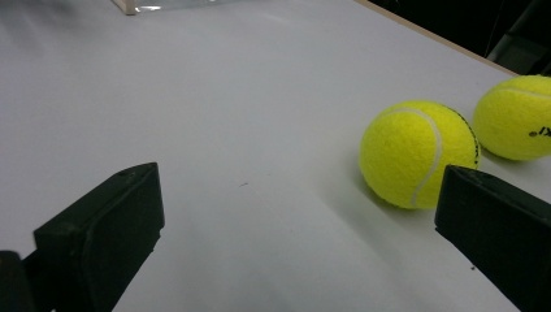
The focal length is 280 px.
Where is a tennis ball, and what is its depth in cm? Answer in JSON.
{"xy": [417, 139], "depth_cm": 14.7}
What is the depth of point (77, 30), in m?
0.275
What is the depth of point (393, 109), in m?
0.167
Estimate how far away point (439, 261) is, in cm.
16.2
